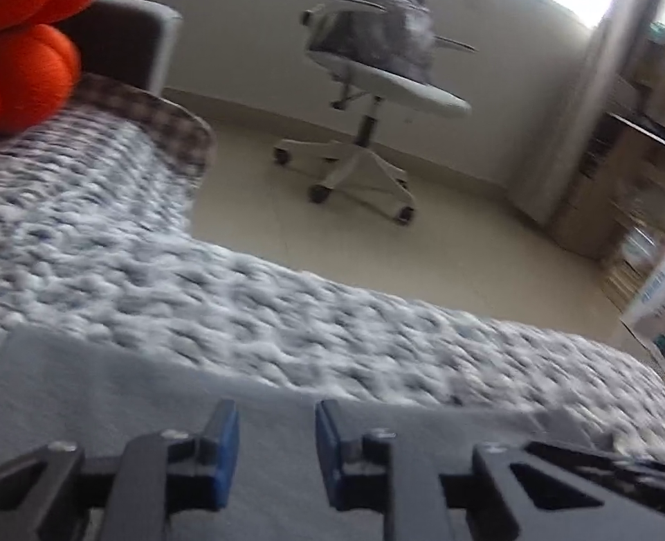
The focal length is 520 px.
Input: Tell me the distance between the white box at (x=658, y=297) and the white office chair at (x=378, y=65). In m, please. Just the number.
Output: 1.31
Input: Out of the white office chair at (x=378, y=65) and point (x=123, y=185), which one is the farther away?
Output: white office chair at (x=378, y=65)
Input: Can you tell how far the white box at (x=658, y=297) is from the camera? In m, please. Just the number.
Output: 1.67
